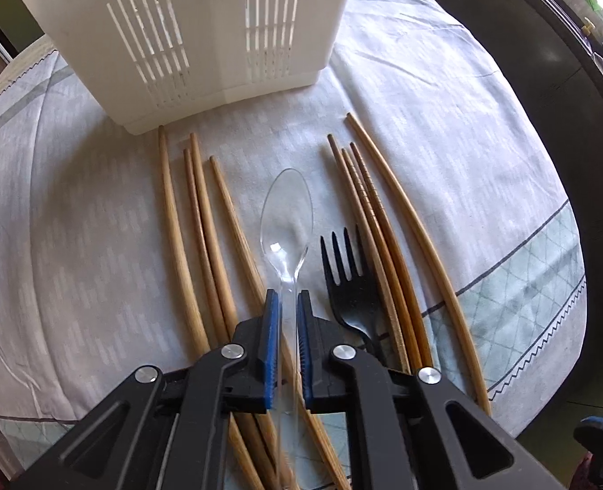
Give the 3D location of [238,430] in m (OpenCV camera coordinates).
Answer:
(-0.032, 0.100, 0.120)

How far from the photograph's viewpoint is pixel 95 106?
0.139 m

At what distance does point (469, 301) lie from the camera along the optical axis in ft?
0.490

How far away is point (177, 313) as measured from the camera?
129 mm

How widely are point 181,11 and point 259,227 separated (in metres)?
0.111

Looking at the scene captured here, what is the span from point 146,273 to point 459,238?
0.186m

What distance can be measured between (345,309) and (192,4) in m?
0.157

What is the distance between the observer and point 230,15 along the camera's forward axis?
82mm

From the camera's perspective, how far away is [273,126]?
0.496ft

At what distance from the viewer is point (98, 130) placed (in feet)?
0.450

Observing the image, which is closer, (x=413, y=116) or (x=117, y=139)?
(x=117, y=139)

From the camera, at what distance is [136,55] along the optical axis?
82mm

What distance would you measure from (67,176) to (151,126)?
2.78 inches

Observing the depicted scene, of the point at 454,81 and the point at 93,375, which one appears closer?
the point at 93,375

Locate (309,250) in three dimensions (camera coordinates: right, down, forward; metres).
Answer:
(0.004, 0.003, 0.142)

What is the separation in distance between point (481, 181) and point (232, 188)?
0.566 feet

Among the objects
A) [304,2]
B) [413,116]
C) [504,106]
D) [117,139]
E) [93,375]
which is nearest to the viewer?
[304,2]

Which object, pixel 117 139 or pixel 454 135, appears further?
pixel 454 135

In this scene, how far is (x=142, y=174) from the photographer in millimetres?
137

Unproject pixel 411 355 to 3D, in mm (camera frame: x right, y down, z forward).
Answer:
(62, 63, 137)

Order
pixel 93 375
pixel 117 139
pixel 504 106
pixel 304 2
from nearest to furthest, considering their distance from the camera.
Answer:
pixel 304 2 → pixel 93 375 → pixel 117 139 → pixel 504 106

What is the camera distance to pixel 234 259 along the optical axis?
136mm

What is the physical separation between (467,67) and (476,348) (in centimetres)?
24.9
